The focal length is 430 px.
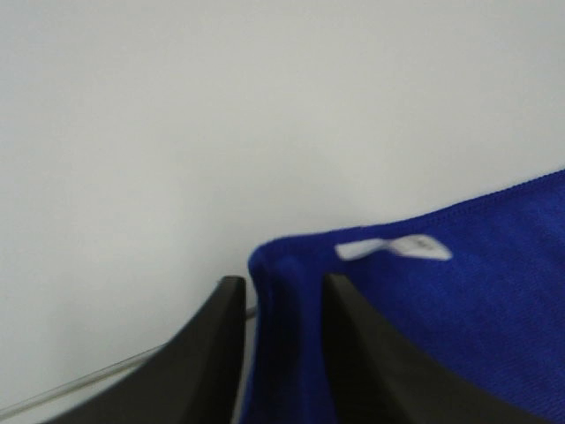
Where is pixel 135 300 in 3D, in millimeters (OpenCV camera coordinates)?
(-62, 46, 188)

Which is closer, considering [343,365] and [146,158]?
[343,365]

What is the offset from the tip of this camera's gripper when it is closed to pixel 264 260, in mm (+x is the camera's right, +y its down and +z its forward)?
(-7, -3, 65)

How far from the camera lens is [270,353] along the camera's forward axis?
0.533 ft

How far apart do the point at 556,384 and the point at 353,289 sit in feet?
0.345

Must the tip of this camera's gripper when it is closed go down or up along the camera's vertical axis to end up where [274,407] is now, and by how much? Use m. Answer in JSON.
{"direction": "down", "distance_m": 0.043}

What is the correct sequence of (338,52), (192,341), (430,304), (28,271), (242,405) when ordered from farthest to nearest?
(338,52) > (28,271) > (430,304) > (242,405) > (192,341)

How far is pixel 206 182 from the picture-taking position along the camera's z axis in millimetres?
223

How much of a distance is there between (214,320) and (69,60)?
0.259 m

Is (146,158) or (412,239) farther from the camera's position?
(146,158)

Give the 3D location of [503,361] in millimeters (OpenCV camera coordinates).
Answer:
(83, 63, 163)

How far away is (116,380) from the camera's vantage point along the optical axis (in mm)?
170

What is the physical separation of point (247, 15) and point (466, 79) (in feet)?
0.495

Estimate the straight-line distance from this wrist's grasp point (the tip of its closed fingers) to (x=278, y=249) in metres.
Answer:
0.070

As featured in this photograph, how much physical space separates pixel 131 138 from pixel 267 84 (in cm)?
8.5

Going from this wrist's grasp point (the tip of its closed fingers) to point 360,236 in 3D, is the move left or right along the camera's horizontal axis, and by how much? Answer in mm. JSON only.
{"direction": "right", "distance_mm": 36}

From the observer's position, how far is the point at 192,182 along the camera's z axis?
0.734 ft

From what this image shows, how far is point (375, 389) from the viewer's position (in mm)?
69

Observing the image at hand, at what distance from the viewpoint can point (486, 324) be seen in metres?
0.171

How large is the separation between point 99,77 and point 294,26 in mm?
130

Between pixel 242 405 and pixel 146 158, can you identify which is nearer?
pixel 242 405

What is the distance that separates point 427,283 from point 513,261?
0.038 meters

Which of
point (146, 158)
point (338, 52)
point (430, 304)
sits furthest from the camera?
point (338, 52)

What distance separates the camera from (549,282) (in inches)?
7.07

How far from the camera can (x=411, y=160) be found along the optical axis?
222 mm

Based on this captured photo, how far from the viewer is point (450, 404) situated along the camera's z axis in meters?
0.063

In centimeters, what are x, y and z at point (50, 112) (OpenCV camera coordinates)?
(-13.6, -4.8, 26.1)
